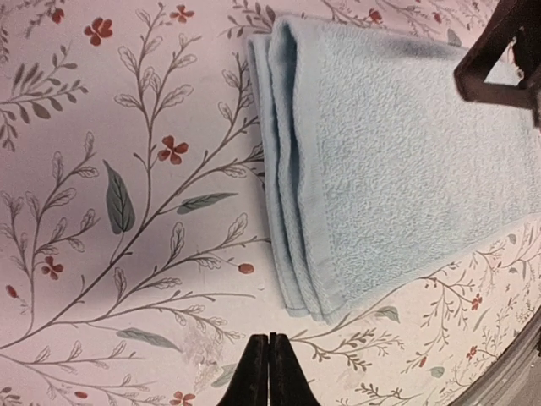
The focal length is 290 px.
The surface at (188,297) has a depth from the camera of 0.135 m.
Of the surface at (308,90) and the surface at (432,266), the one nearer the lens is the surface at (308,90).
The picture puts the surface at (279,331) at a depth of 0.150 m.
